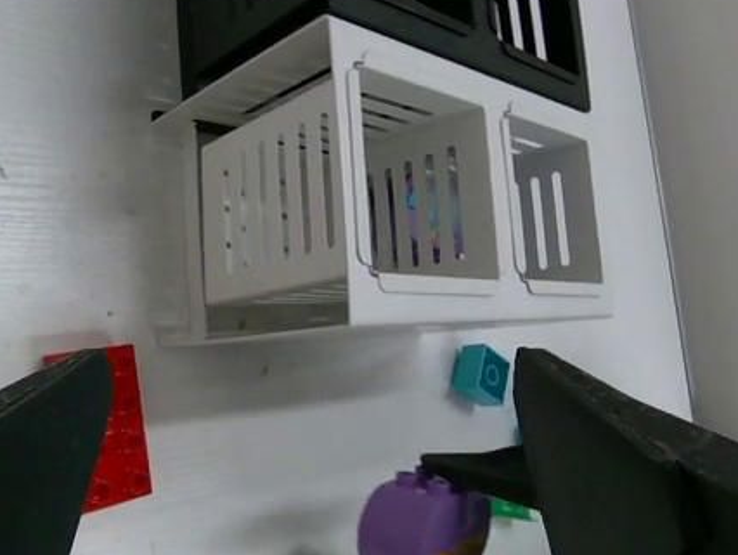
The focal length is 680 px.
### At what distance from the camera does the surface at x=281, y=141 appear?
26.4 centimetres

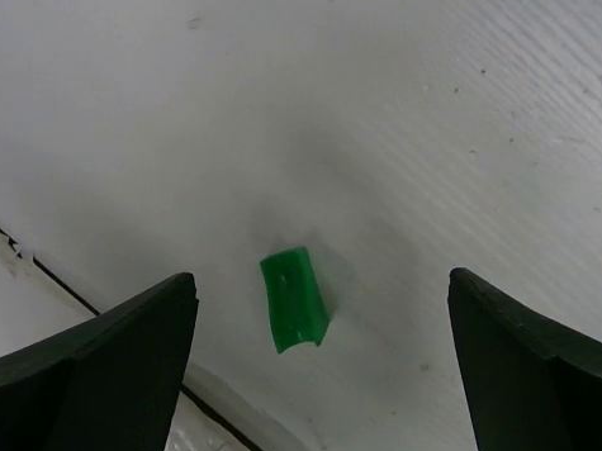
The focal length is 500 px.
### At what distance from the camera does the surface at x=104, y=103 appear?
19.1 centimetres

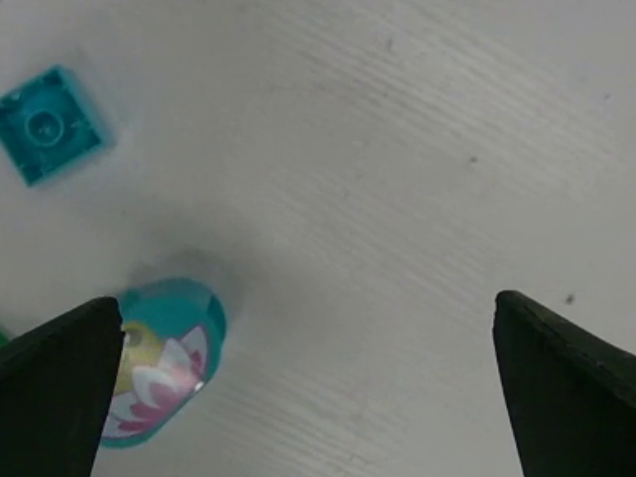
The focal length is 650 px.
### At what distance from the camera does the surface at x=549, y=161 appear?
26.2 centimetres

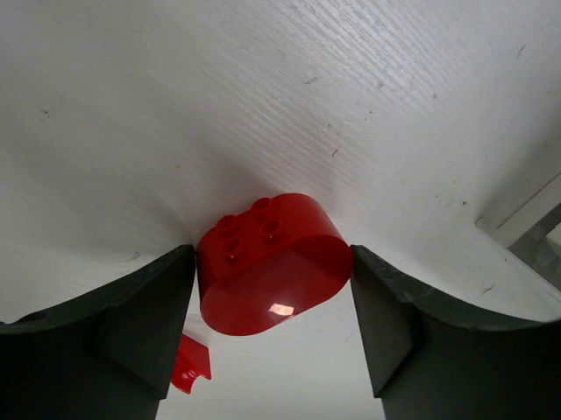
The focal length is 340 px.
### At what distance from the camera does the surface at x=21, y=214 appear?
12.2 centimetres

